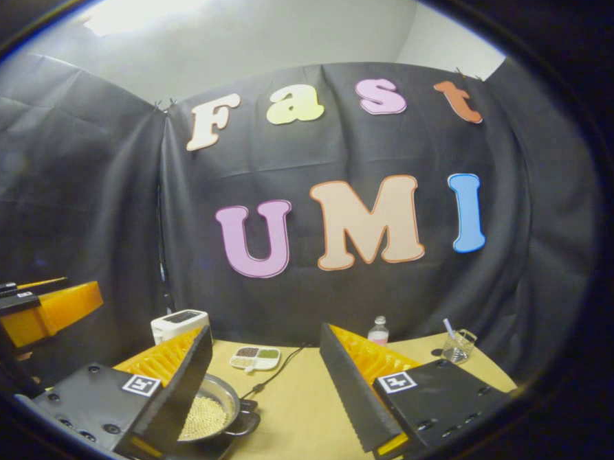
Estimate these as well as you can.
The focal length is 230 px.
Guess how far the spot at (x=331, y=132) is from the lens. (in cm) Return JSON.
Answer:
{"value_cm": 74}
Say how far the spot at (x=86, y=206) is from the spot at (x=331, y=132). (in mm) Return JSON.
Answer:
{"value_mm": 964}
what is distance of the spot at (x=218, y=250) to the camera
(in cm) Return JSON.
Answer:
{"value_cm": 80}
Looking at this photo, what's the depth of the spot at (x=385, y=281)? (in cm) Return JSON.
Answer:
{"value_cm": 70}
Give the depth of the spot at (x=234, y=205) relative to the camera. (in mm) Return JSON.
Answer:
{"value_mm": 798}
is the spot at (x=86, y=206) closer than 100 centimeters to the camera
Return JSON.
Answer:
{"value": true}
